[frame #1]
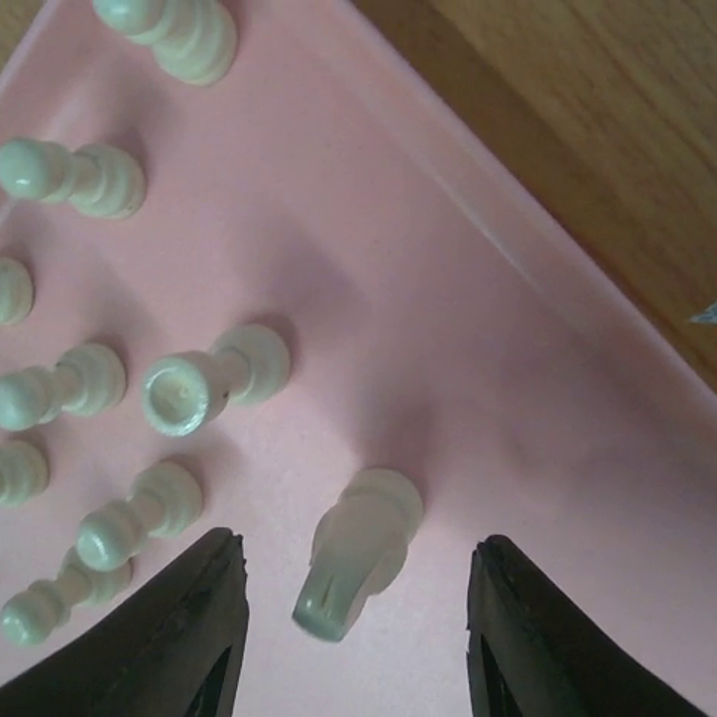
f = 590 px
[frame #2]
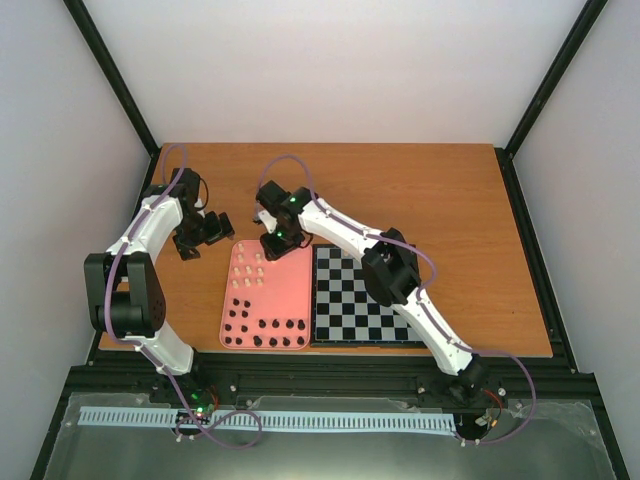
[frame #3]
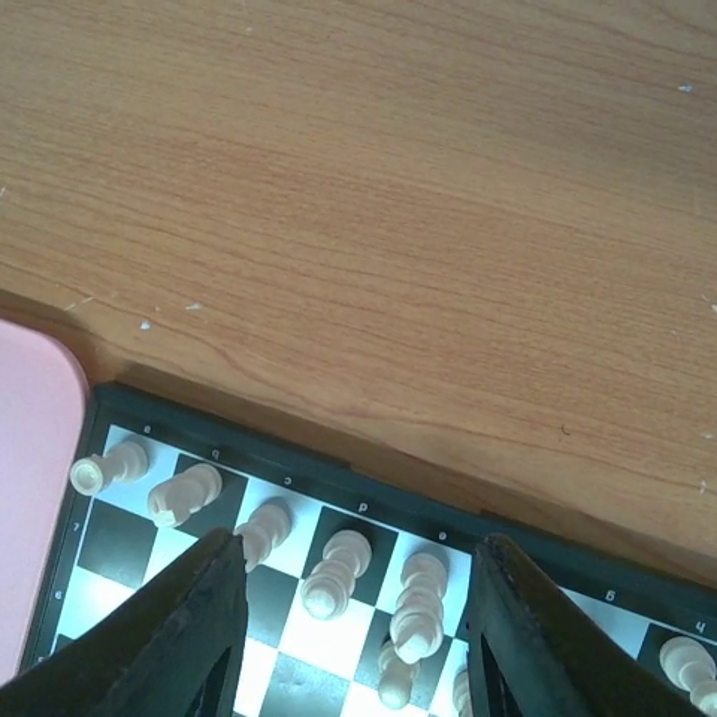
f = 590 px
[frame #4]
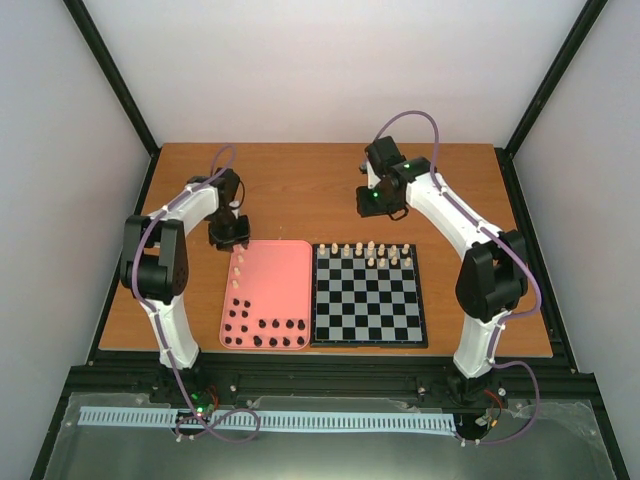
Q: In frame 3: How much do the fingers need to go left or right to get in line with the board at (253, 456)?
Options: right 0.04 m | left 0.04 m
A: left 0.04 m
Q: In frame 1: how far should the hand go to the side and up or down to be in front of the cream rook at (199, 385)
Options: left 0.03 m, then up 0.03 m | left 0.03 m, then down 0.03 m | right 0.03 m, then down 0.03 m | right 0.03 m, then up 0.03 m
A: left 0.03 m, then up 0.03 m
